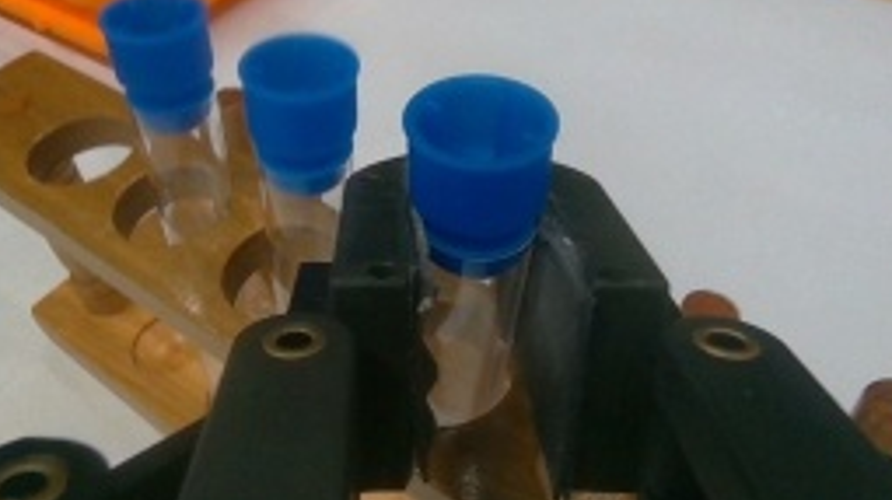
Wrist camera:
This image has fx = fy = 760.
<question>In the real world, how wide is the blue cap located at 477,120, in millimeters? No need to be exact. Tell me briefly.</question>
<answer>12 mm wide.</answer>
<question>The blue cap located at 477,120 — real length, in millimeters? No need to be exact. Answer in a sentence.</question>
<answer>It comes to about 20 mm.</answer>
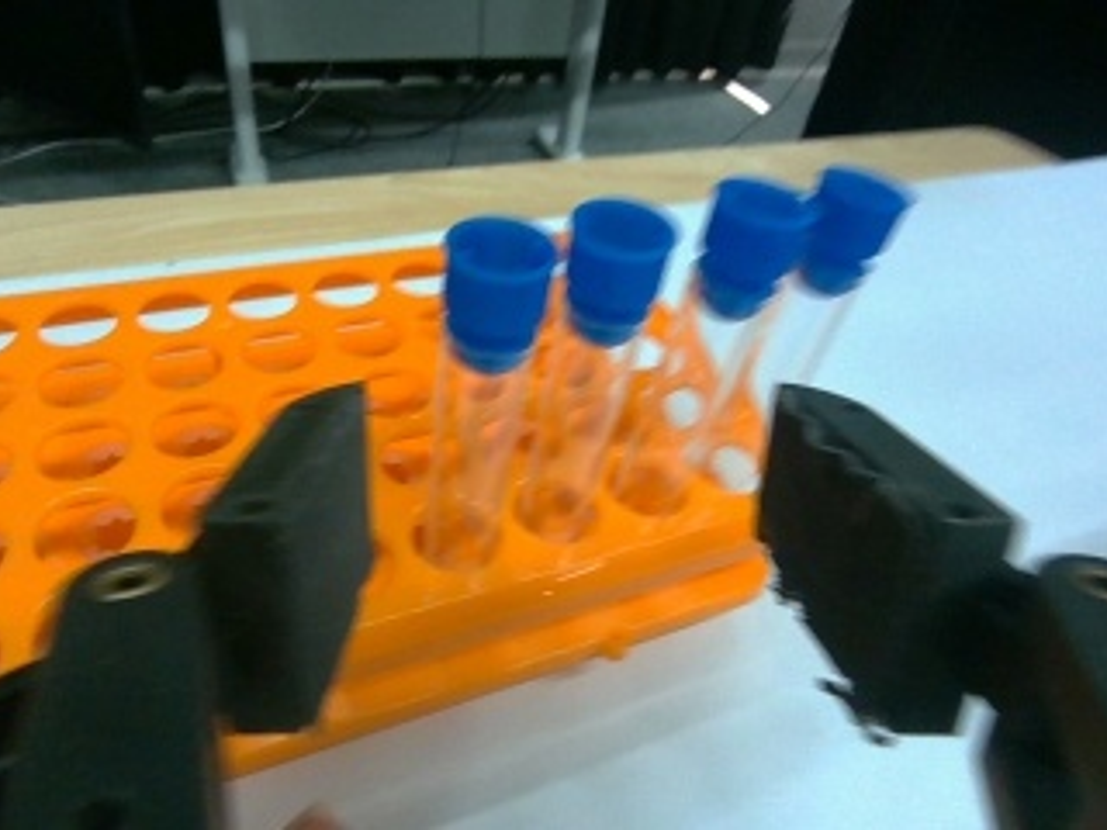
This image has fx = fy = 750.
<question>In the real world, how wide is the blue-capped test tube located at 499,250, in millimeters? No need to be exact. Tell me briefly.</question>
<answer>14 mm wide.</answer>
